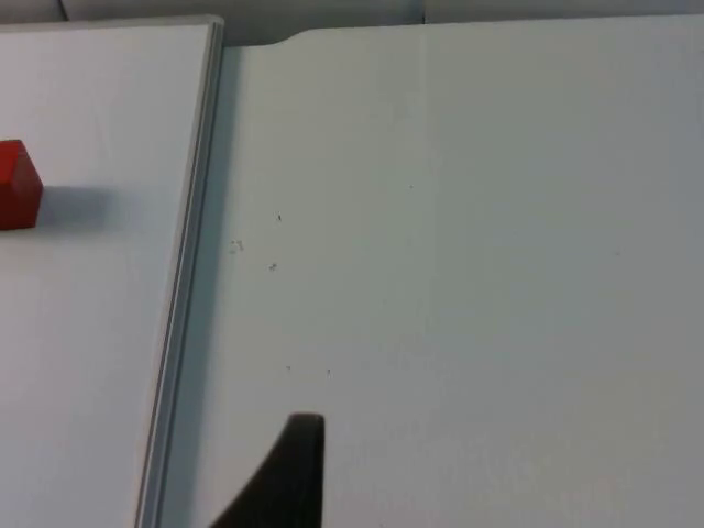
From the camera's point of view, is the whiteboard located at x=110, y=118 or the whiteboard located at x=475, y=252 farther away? whiteboard located at x=110, y=118
